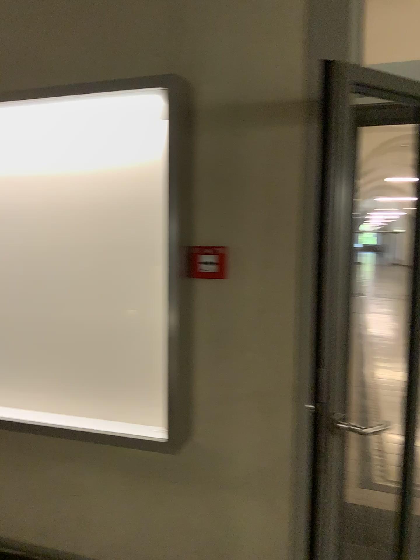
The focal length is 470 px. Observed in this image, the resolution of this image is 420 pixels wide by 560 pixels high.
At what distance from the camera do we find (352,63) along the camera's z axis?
1.67m

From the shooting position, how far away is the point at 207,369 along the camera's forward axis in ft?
6.50

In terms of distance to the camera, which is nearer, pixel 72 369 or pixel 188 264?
pixel 188 264

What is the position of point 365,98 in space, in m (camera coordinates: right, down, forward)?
(0.46, -0.52, 1.38)

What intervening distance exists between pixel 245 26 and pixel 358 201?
2.78 feet

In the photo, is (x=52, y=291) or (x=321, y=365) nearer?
(x=321, y=365)

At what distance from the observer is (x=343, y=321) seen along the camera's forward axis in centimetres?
140

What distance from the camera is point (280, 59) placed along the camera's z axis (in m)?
1.80

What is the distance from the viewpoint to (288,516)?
1.90 metres

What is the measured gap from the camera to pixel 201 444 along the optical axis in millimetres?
2018

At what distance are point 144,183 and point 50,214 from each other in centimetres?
50

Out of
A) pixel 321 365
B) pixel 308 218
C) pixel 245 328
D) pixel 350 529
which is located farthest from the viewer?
pixel 350 529

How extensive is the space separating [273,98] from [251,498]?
163cm

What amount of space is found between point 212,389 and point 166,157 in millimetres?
989

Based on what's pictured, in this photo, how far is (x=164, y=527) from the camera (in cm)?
210

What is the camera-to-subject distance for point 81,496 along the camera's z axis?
2236 mm

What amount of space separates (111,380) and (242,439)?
64cm

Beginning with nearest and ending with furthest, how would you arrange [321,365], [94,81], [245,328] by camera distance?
1. [321,365]
2. [245,328]
3. [94,81]

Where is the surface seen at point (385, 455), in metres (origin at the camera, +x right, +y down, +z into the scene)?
(1.29, 1.33, 3.43)

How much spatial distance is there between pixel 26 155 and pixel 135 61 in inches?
26.1

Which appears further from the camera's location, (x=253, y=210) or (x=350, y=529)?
(x=350, y=529)

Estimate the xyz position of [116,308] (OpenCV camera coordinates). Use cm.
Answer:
(-41, 15, 207)

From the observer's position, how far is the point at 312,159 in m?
1.77
